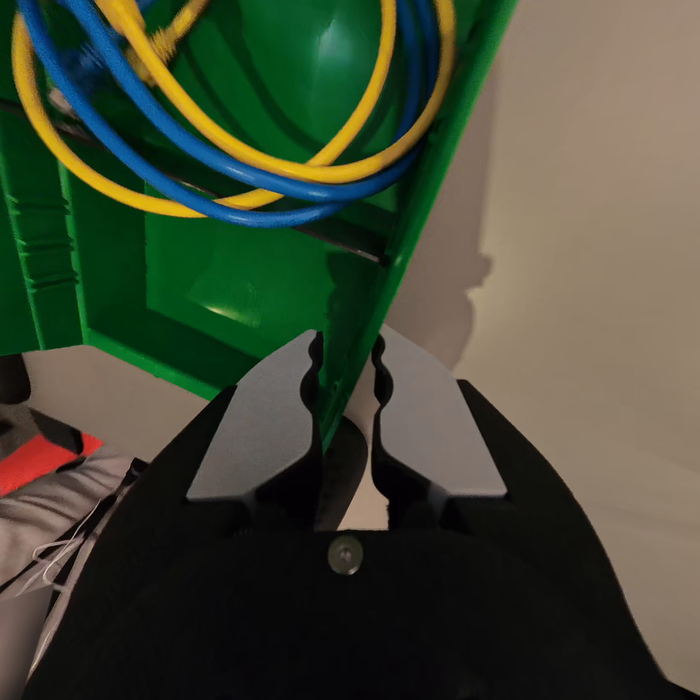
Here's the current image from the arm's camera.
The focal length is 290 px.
Which is nearer in depth, pixel 66,493 or pixel 449,57?
[A] pixel 66,493
[B] pixel 449,57
=> [B]
Which is nearer in depth, pixel 651,386 or pixel 694,195?
[A] pixel 694,195
[B] pixel 651,386
=> [A]
Which is nearer in depth, pixel 589,166 or pixel 464,98?
[A] pixel 589,166
[B] pixel 464,98
=> [B]
Estimate, in the real 3D scene, the distance from pixel 449,57 to pixel 323,266.
[A] 116 millimetres
[B] 539 millimetres
[C] 250 millimetres
=> [A]
How far does pixel 323,266 lie from the point of view of this shot?
[A] 303 millimetres
[B] 198 millimetres
=> [B]
How much distance lies between pixel 651,386 and pixel 66,493, point to point?
[A] 335 millimetres
[B] 658 millimetres
=> [B]
